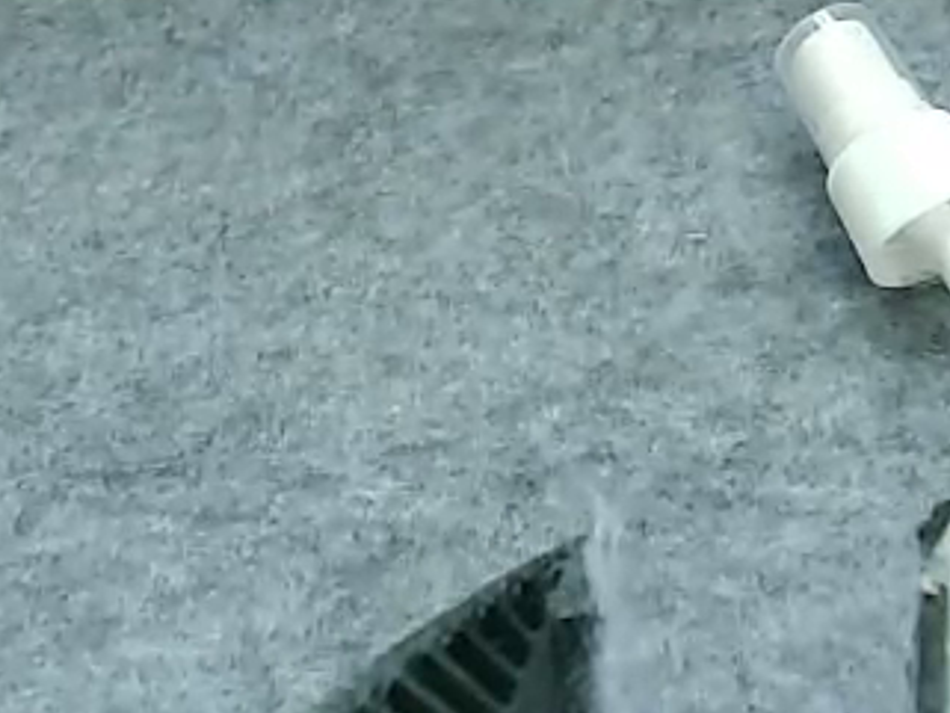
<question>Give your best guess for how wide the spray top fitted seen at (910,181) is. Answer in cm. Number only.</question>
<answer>1.9</answer>
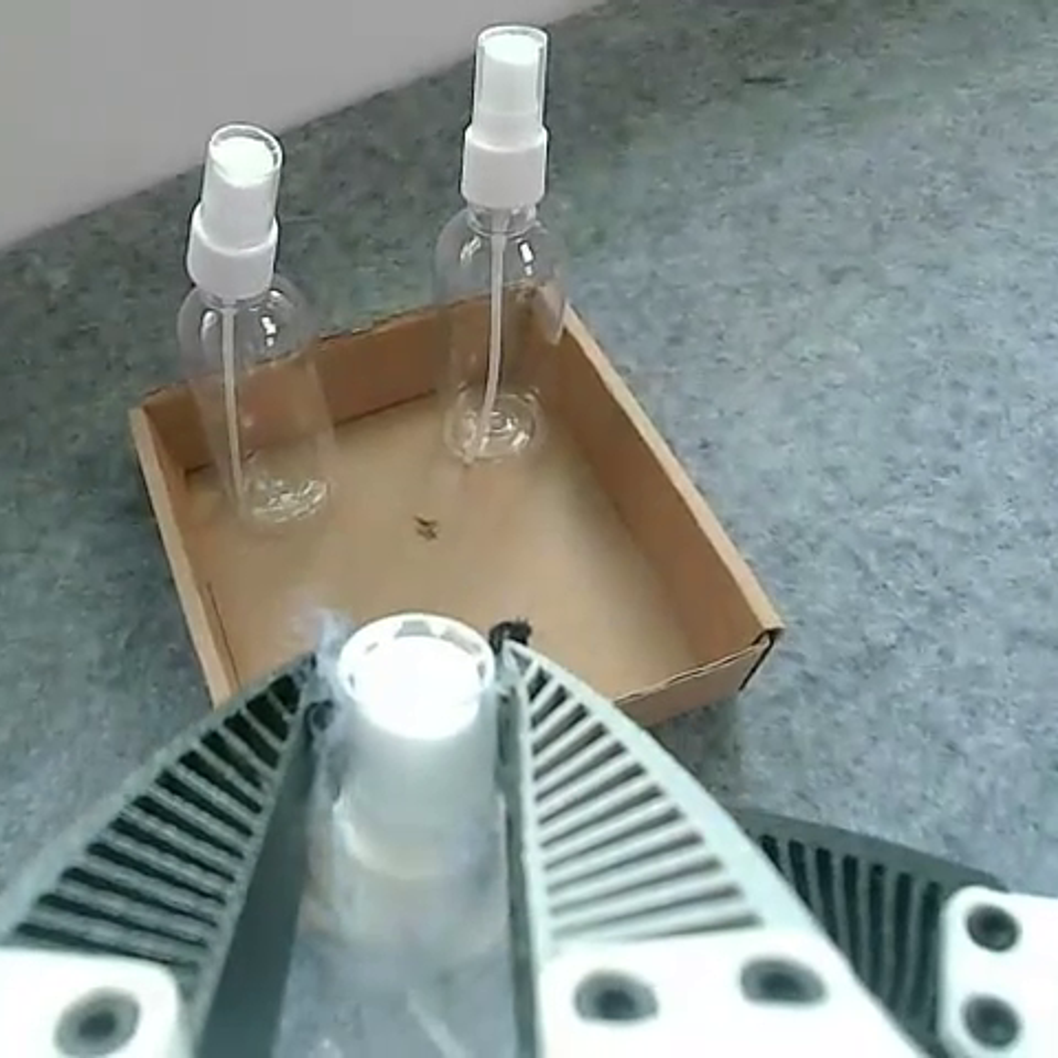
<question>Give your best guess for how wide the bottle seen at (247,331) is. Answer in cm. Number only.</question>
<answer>4.0</answer>
